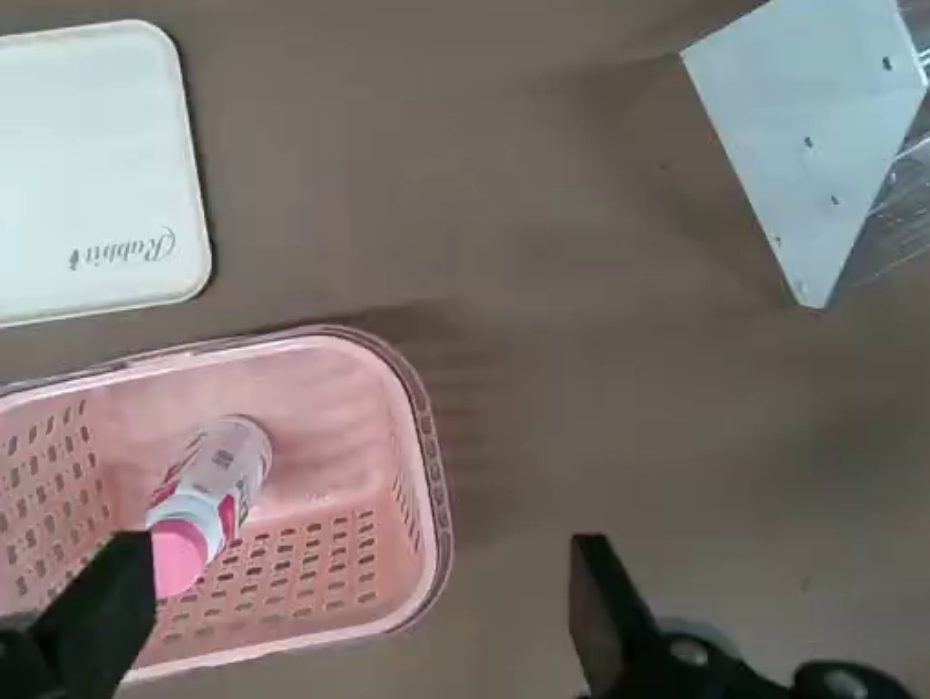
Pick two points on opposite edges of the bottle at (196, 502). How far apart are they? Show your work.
Real span ≈ 5.5 cm
Endpoints: (164, 480), (236, 530)
Span in the image = √((236 - 164)² + (530 - 480)²) = 88 px
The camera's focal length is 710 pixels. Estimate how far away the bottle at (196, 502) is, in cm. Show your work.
Distance from the camera = focal length · real span / span in the image = 710 · 5.5 / 88 = 44.4 cm
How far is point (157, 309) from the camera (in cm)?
57.8
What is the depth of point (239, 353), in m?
0.42
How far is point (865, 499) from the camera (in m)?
0.63
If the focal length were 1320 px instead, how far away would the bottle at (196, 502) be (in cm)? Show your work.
Distance from the camera = focal length · real span / span in the image = 1320 · 5.5 / 88 = 82.5 cm
